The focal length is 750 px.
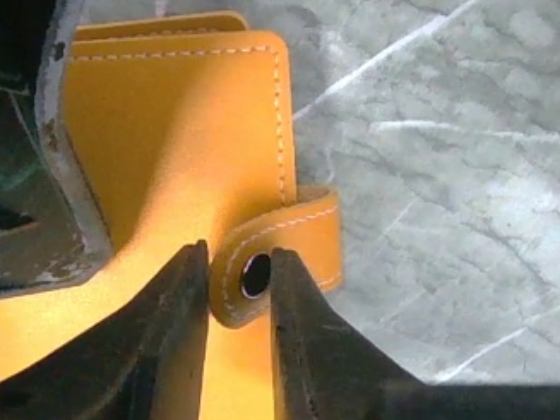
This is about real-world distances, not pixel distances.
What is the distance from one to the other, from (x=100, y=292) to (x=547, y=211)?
0.341 feet

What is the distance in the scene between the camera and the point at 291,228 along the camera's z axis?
0.154 metres

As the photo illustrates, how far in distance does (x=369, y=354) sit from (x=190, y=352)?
1.38 inches

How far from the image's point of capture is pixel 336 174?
17.3 centimetres

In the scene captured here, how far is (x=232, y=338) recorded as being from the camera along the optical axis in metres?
0.170

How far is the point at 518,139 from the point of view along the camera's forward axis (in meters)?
0.168

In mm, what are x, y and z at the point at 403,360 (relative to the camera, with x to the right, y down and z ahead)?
(31, 38, 190)

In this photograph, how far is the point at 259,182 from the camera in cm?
15.6

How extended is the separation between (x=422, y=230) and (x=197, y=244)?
0.180ft

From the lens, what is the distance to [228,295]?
153 mm

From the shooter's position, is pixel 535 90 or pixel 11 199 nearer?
pixel 11 199

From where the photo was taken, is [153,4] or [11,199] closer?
[11,199]

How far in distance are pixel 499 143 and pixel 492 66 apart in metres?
0.018

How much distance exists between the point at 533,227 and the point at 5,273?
0.117 m

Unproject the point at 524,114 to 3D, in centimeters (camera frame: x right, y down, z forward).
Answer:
(5.5, -2.2, 16.6)

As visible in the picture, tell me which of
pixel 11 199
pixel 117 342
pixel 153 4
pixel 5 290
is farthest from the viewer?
pixel 153 4

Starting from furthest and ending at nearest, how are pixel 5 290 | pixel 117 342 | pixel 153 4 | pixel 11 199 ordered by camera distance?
pixel 153 4, pixel 5 290, pixel 11 199, pixel 117 342

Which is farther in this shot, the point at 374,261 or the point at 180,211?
the point at 374,261

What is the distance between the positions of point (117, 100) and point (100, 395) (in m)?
0.085

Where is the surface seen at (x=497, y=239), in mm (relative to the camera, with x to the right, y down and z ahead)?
(51, 7, 177)

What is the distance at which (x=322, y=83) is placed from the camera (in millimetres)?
166

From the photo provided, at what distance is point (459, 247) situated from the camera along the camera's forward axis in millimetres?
178

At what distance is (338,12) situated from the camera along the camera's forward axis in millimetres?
160
